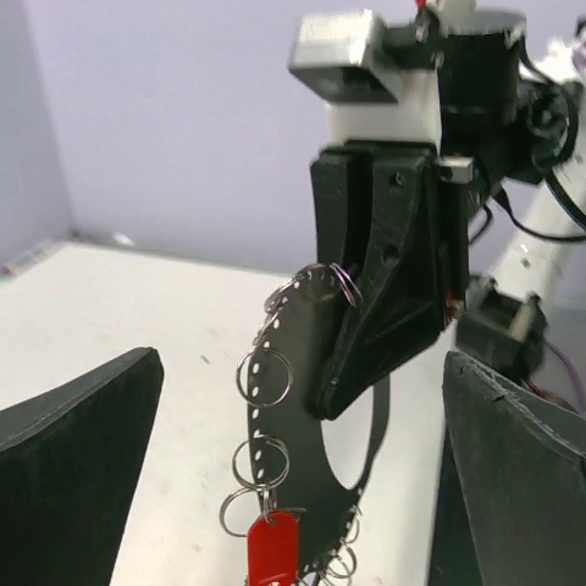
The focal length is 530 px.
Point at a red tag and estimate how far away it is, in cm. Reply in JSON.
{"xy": [272, 536], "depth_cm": 22.2}
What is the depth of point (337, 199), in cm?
25.1
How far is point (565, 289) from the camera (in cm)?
82.2
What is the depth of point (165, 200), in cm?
94.9
